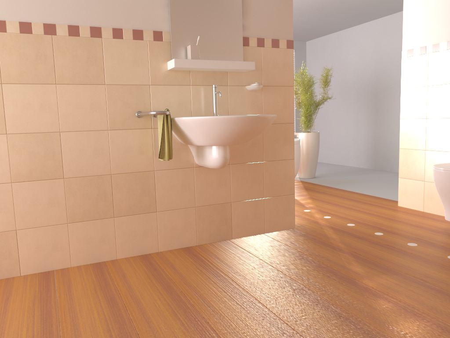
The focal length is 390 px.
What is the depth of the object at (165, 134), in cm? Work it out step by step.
Opposite edges: (164, 114), (166, 160)
True size ≈ 27.1 cm
Size in the image = sqrt((166 - 164)^2 + (160 - 114)^2) = 46 px
Depth = focal length * true size / size in the image = 390 * 27.1 / 46 = 229.8 cm
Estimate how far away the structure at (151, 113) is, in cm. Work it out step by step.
Opposite edges: (135, 114), (170, 113)
True size ≈ 20.1 cm
Size in the image = sqrt((170 - 135)^2 + (114 - 113)^2) = 35 px
Depth = focal length * true size / size in the image = 390 * 20.1 / 35 = 224.0 cm
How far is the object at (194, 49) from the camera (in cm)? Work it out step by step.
Opposite edges: (199, 36), (199, 59)
True size ≈ 14.4 cm
Size in the image = 59 - 36 = 23 px
Depth = focal length * true size / size in the image = 390 * 14.4 / 23 = 244.2 cm
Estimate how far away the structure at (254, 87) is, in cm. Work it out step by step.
Opposite edges: (245, 86), (262, 86)
True size ≈ 11.8 cm
Size in the image = 262 - 245 = 17 px
Depth = focal length * true size / size in the image = 390 * 11.8 / 17 = 270.7 cm
